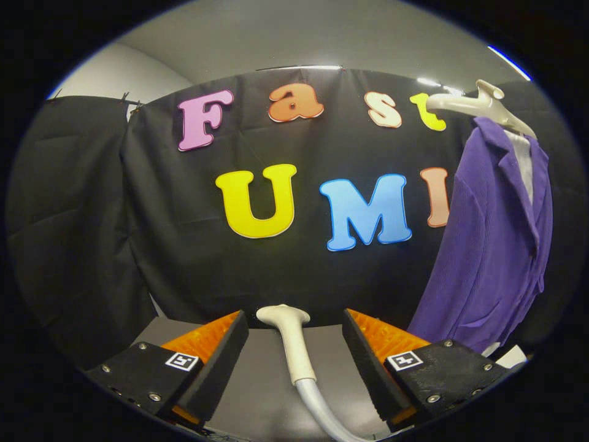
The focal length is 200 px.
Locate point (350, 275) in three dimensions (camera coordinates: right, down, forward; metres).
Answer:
(0.232, 0.258, 0.780)

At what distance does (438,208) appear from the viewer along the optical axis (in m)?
0.740

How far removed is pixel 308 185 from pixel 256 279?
0.473 m

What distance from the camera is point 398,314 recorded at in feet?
2.642

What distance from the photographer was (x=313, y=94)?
0.711 metres

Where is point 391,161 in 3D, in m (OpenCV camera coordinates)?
(0.396, -0.287, 0.729)

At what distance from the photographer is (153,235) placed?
68.0 centimetres

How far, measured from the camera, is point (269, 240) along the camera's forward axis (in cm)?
75.7

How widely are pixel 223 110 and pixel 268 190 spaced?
0.456 meters

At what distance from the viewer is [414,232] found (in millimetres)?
759

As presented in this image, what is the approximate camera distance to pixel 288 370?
235mm

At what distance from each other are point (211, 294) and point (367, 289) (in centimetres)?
67.4

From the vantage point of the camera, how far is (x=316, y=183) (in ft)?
2.450

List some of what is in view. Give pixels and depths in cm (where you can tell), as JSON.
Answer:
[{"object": "wall cloth", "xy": [142, 215], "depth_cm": 65.8}, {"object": "garment", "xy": [488, 245]}, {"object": "ceiling", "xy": [289, 36]}]

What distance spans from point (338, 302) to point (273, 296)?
282 millimetres
